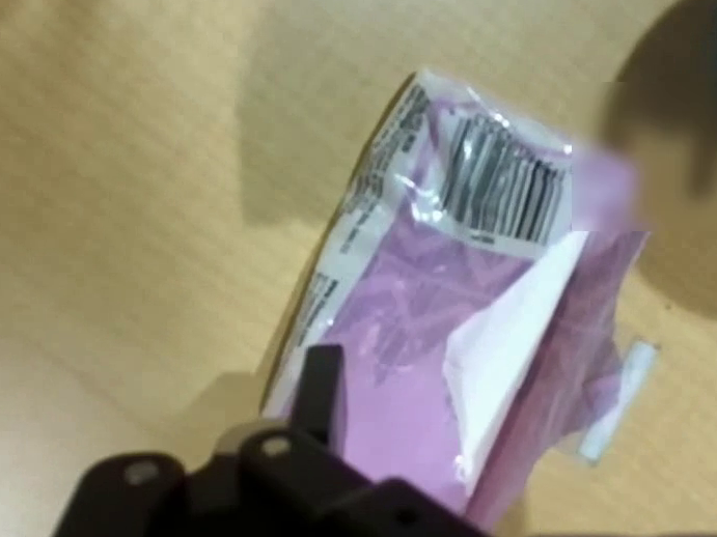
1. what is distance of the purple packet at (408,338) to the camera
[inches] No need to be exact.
8
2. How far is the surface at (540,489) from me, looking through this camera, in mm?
227
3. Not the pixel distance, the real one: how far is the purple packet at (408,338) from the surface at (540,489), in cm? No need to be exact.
7
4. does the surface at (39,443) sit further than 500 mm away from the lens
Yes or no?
no
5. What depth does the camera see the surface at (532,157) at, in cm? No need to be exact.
19
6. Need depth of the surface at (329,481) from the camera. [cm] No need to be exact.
11
